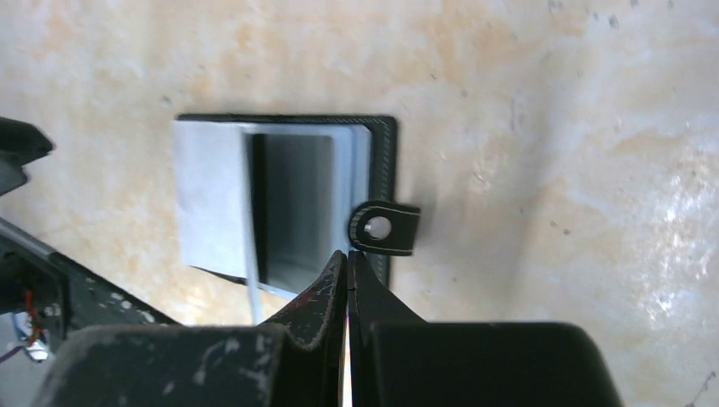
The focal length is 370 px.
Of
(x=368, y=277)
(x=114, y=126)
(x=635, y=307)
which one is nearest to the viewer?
(x=368, y=277)

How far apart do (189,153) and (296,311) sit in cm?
17.2

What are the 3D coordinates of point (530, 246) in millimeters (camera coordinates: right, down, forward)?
(70, 16, 149)

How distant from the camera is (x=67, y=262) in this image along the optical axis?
1.194 ft

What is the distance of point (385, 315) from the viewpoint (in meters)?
0.082

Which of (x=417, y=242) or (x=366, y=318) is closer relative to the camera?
(x=366, y=318)

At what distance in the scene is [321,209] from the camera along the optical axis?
0.183m

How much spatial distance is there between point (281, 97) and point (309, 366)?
179 millimetres

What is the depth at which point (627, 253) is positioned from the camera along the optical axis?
0.436 feet

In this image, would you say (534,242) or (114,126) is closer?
(534,242)

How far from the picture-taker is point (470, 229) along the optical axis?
161 millimetres

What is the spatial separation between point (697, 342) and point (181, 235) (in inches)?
10.40

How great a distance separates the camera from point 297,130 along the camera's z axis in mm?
184

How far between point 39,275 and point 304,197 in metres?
0.370

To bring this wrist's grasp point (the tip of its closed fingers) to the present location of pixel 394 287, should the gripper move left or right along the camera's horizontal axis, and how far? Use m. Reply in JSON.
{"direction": "right", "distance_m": 0.021}

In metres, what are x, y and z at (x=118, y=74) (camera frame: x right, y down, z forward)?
(-0.183, -0.100, 0.275)

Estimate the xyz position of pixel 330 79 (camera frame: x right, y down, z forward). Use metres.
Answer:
(-0.015, -0.064, 0.184)

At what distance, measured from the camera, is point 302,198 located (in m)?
0.188

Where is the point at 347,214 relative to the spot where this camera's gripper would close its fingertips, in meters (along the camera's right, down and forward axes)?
(-0.002, -0.017, 0.027)

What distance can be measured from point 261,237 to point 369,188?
0.242 ft

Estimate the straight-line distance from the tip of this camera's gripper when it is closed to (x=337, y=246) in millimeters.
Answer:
34

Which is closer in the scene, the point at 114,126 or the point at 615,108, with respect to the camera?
the point at 615,108

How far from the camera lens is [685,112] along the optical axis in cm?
12.0

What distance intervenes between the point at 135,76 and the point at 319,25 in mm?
165

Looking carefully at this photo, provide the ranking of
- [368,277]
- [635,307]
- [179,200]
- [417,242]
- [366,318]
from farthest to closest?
[179,200] > [417,242] > [635,307] > [368,277] > [366,318]

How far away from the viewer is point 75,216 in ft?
1.126

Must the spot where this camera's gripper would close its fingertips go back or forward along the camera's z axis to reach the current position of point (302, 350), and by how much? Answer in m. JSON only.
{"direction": "back", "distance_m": 0.108}
